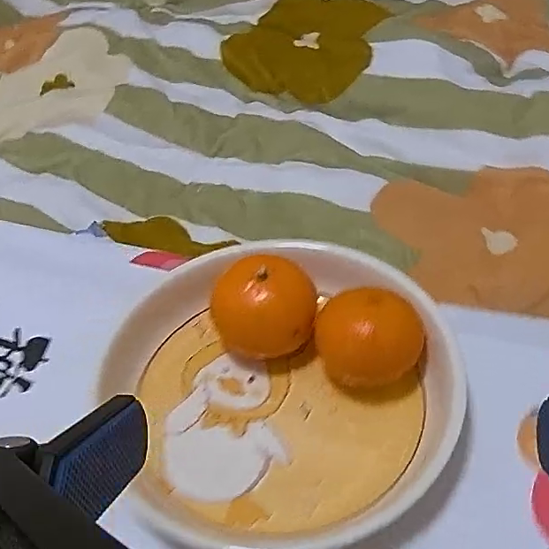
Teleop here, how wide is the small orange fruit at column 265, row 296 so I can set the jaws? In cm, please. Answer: 5.9 centimeters
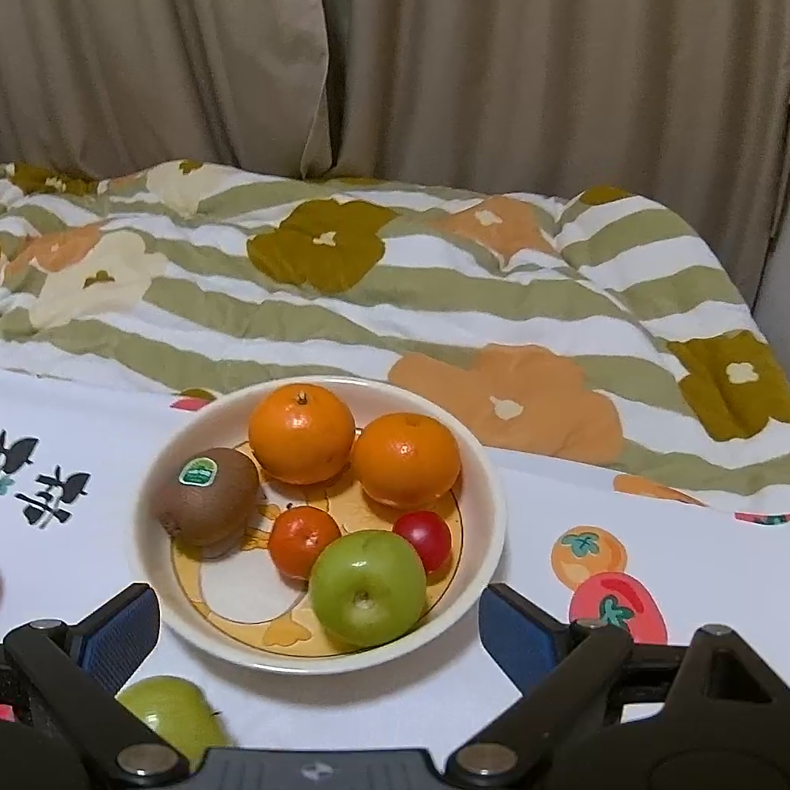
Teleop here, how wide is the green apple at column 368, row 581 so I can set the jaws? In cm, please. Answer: 5.1 centimeters
